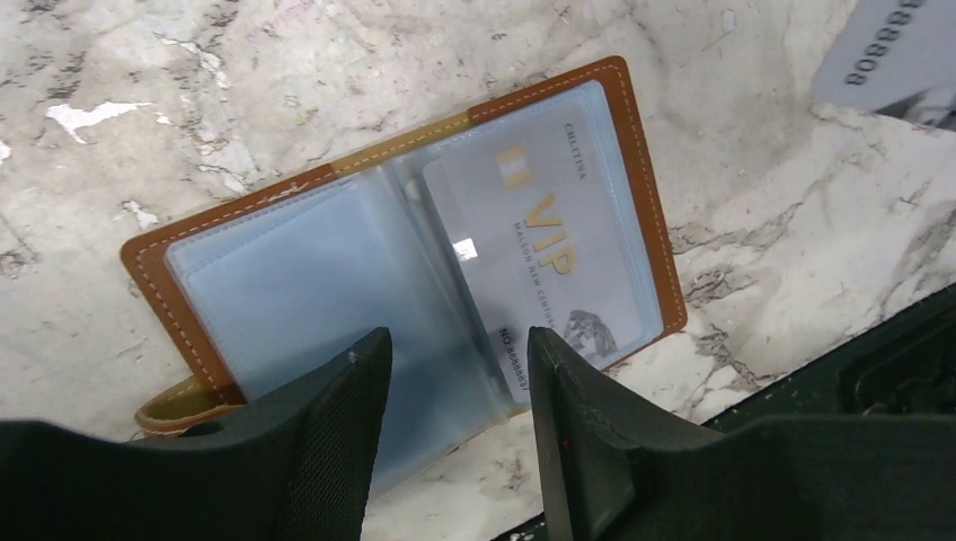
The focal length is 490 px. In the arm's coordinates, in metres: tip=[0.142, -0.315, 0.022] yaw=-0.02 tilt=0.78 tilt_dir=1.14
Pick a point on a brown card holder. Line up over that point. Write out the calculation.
Brown card holder: at (204, 397)
Where the gripper would land: (453, 332)
Offset right in the picture ≈ -0.071 m
Offset up in the picture ≈ -0.012 m
Picture right, in the arm's axes = (cos(yaw), sin(yaw)) = (cos(-0.02), sin(-0.02)) = (1.000, -0.020)
Picture up, in the arm's axes = (-sin(yaw), cos(yaw)) = (0.020, 1.000)
Move = offset right × picture right + offset up × picture up = -0.071 × (1.000, -0.020) + (-0.012) × (0.020, 1.000) = (-0.071, -0.011) m
New position = tip + move = (0.142, -0.315) + (-0.071, -0.011) = (0.071, -0.326) m
Distance to move = √((-0.071)² + (-0.011)²) = 0.072 m
Lined up before the move (within 0.02 m)? 0.072 ≥ 0.02, so no
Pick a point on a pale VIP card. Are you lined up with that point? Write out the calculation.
Pale VIP card: at (515, 180)
Where the gripper would land: (453, 332)
Offset right in the picture ≈ 0.020 m
Offset up in the picture ≈ 0.046 m
Picture right, in the arm's axes = (cos(yaw), sin(yaw)) = (cos(-0.02), sin(-0.02)) = (1.000, -0.020)
Picture up, in the arm's axes = (-sin(yaw), cos(yaw)) = (0.020, 1.000)
Move = offset right × picture right + offset up × picture up = 0.020 × (1.000, -0.020) + 0.046 × (0.020, 1.000) = (0.021, 0.046) m
New position = tip + move = (0.142, -0.315) + (0.021, 0.046) = (0.163, -0.269) m
Distance to move = √(0.021² + 0.046²) = 0.051 m
Lined up (within 0.02 m)? 0.051 ≥ 0.02, so no
